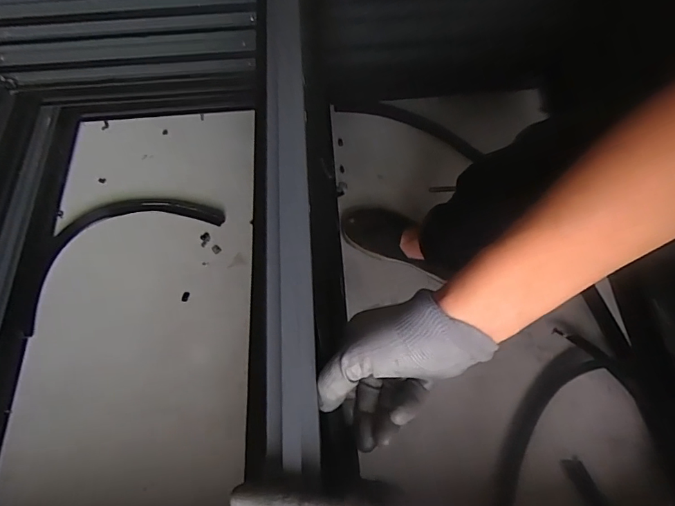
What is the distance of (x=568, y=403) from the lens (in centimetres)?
74.8

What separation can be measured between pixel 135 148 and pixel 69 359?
0.488 metres

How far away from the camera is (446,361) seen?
0.992ft

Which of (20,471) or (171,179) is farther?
(171,179)

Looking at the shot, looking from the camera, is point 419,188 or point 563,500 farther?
point 419,188

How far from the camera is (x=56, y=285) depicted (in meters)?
0.853

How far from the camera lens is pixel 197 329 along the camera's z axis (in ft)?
2.704

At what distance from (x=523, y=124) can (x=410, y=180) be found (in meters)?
0.351

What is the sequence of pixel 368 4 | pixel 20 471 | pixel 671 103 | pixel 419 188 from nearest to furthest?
pixel 671 103
pixel 20 471
pixel 368 4
pixel 419 188

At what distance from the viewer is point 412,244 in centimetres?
80.3

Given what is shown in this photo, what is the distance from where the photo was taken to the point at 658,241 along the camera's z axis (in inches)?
11.52

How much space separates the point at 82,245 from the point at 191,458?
18.73 inches

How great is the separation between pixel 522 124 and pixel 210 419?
0.947 meters

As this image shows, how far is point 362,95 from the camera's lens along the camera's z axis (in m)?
1.052

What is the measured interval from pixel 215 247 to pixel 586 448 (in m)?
0.751

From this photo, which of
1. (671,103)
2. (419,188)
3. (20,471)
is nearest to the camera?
(671,103)

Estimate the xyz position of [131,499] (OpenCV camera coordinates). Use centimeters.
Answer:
(-31.7, 38.0, 69.1)

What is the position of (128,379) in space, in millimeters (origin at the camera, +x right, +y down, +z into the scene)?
(-366, 222, 785)

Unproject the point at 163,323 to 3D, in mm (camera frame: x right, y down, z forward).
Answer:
(-321, 131, 826)

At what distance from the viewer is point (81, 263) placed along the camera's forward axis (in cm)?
87.8

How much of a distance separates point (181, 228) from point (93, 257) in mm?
177

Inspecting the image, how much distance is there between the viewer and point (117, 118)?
1064 millimetres
